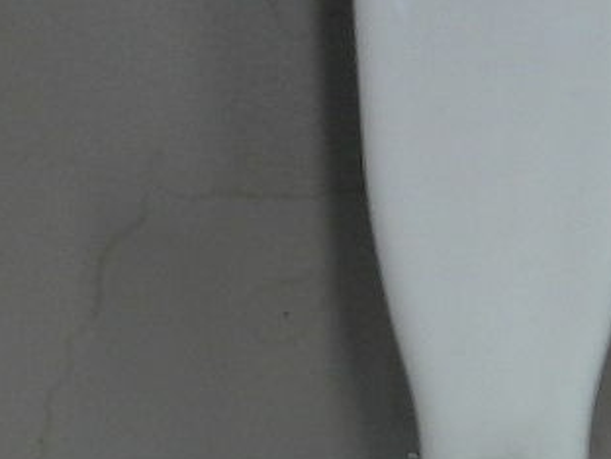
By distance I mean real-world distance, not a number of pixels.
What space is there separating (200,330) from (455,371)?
7.3cm

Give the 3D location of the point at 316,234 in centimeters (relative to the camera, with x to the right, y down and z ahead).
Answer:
(0.2, 0.1, 18.7)

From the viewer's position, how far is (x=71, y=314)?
0.20m

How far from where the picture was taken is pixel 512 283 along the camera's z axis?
5.26 inches

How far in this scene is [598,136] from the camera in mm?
133

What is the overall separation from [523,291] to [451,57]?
0.04 m

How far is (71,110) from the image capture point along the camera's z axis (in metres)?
0.19

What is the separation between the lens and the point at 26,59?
18.8cm

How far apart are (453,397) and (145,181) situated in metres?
0.08

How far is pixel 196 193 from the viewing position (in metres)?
0.19

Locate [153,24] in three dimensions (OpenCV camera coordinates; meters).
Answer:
(-0.029, -0.039, 0.184)

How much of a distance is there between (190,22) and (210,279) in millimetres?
51

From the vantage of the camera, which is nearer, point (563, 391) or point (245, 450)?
point (563, 391)

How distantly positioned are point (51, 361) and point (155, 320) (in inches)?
0.96

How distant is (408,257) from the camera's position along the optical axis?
0.14 metres

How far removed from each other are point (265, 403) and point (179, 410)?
0.061ft

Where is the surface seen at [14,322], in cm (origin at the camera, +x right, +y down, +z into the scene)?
(-6.0, 2.0, 19.8)

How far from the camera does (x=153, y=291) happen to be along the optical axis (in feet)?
0.64

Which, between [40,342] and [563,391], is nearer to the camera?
[563,391]

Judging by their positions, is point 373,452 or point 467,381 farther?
point 373,452

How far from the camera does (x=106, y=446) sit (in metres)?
0.20
